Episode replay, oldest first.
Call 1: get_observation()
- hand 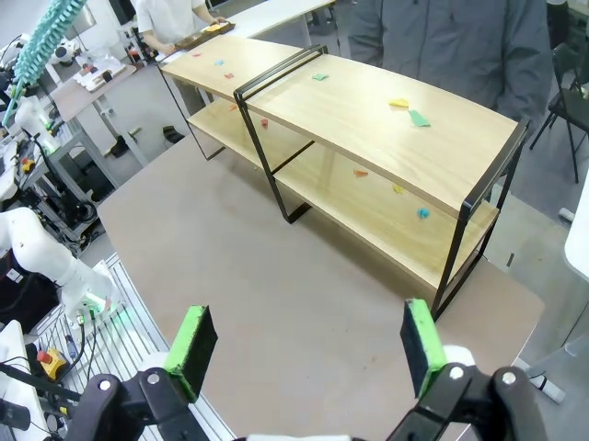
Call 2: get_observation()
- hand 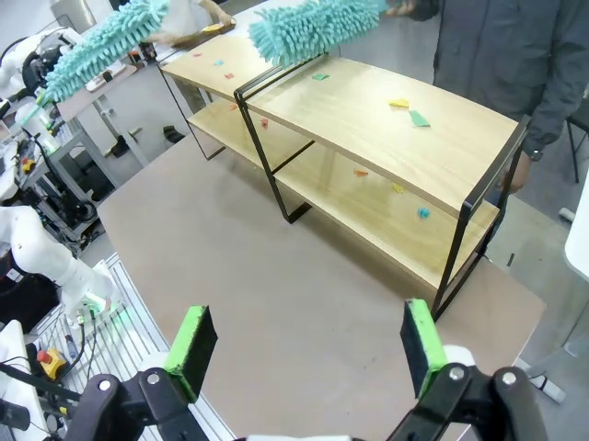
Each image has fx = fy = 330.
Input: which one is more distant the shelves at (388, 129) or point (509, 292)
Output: point (509, 292)
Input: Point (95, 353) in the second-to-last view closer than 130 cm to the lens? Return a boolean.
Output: true
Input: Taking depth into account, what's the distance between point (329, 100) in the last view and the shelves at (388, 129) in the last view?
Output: 11.7 cm
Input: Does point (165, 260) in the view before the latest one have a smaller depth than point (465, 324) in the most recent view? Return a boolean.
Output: false
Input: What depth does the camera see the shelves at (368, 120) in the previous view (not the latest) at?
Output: 43.8 cm
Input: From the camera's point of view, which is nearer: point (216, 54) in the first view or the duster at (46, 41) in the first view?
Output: the duster at (46, 41) in the first view
